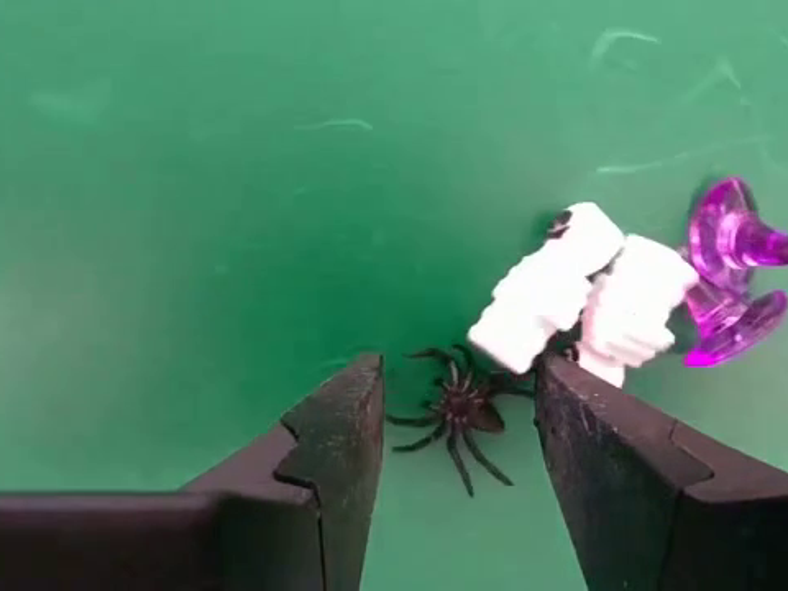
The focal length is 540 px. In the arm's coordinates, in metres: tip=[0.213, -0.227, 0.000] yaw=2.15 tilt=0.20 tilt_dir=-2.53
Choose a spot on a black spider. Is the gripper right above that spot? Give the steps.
Black spider: pixel (458, 407)
Spot straight below the gripper: (472, 375)
Gap right in the image ≈ -0.003 m
Gap up in the image ≈ -0.008 m
Image right, in the arm's axes = (cos(yaw), sin(yaw)) = (cos(2.15), sin(2.15)) = (-0.547, 0.837)
Image up, in the arm's axes = (-sin(yaw), cos(yaw)) = (-0.837, -0.547)
Move = gap right × image right + gap up × image up = -0.003 × (-0.547, 0.837) + (-0.008) × (-0.837, -0.547) = (0.008, 0.002) m
Goal = tip + move = (0.213, -0.227) + (0.008, 0.002) = (0.221, -0.225) m
Distance to move = √(0.008² + 0.002²) = 0.008 m
Lined up (within 0.02 m)? 0.008 < 0.02, so yes
